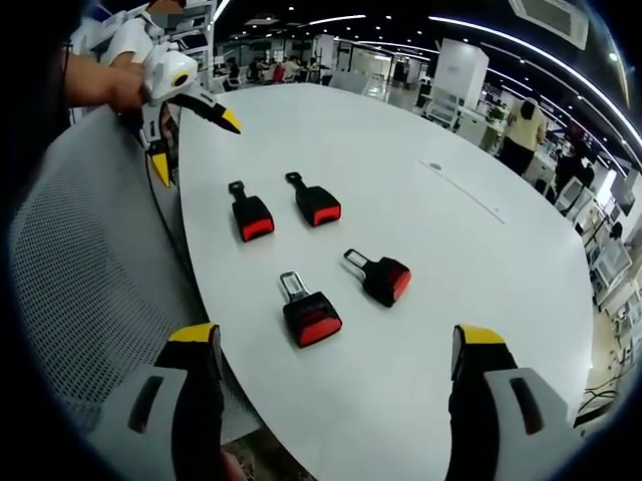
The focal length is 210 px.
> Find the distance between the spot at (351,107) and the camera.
36.3 inches
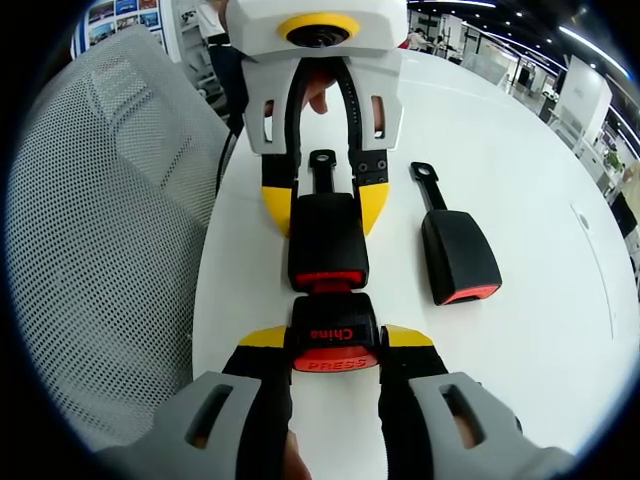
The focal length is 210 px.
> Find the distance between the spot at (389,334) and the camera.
3.9 inches
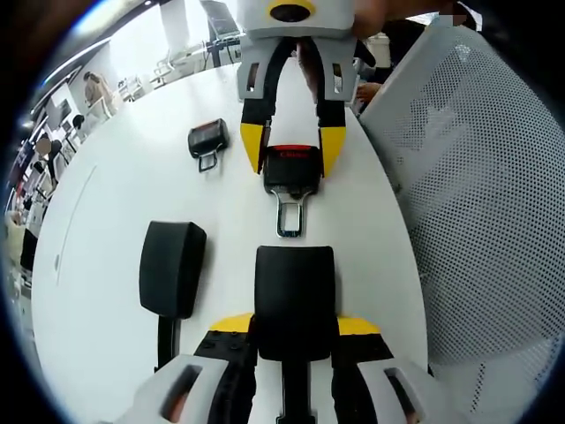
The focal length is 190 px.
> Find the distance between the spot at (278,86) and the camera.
11.4 inches
